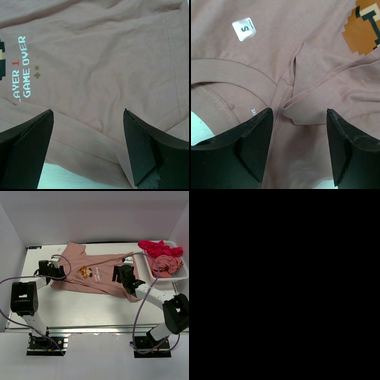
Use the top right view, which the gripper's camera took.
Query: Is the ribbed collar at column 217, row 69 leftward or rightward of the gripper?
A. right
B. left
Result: B
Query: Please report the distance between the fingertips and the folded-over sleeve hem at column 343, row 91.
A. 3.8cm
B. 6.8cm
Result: B
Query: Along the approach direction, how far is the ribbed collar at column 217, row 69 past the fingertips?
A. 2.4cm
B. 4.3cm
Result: B
